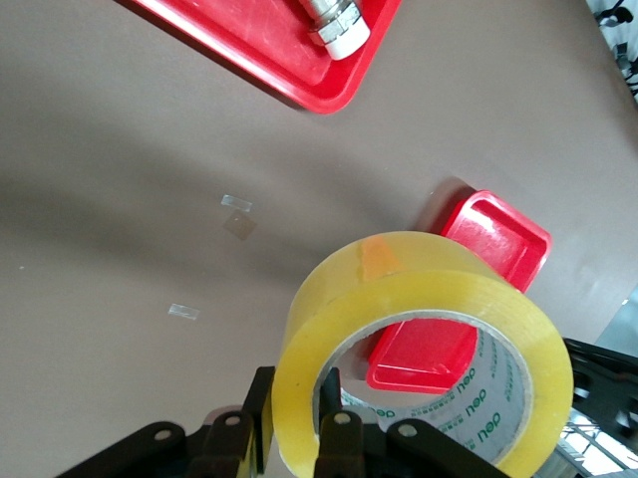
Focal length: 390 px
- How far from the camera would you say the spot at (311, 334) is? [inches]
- 5.1 in.
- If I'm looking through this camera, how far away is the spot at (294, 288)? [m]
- 0.480 m.
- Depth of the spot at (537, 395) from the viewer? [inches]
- 5.4 in.
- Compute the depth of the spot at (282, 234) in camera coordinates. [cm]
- 44.1 cm.
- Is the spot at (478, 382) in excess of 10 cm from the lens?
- Yes.
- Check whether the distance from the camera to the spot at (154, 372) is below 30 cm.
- No.
